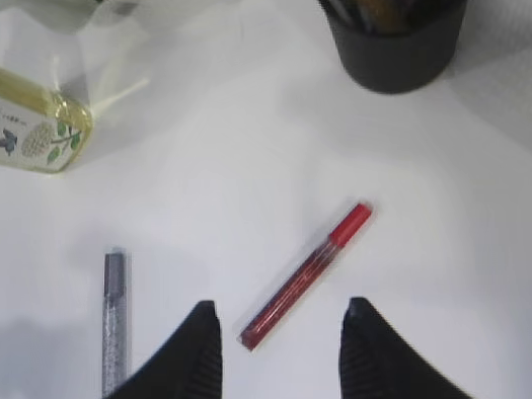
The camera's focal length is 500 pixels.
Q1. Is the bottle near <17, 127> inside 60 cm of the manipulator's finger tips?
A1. Yes

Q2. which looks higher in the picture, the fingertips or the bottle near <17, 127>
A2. The bottle near <17, 127>

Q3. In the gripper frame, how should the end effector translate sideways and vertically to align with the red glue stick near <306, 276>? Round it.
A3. Right by 2 cm; down by 11 cm

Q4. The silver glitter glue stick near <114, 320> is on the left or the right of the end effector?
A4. Left

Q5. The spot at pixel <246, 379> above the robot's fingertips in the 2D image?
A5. No

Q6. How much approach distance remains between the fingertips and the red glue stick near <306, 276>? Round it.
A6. 19 cm

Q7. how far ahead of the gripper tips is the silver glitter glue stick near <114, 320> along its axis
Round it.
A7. 20 cm

